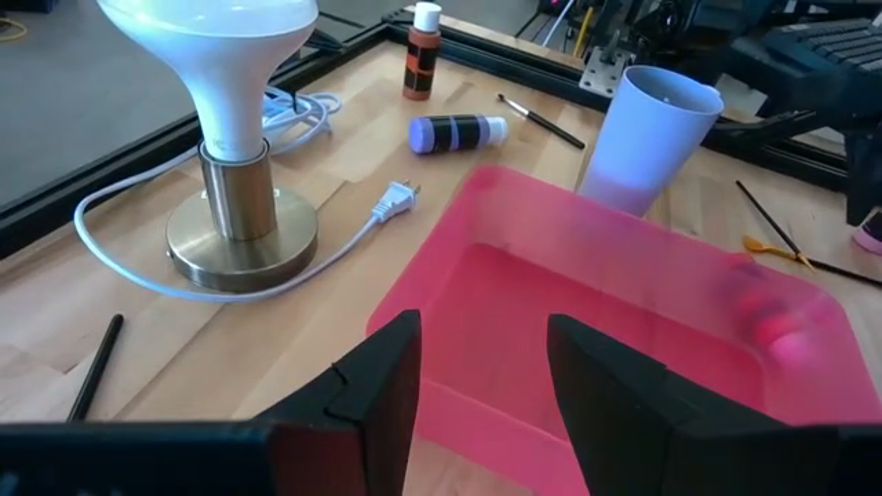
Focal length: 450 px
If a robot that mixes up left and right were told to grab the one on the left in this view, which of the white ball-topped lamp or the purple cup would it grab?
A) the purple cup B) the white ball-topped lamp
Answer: A) the purple cup
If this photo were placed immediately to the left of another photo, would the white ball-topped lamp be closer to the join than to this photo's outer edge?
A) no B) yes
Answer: A) no
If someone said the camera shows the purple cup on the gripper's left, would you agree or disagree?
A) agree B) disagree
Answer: B) disagree
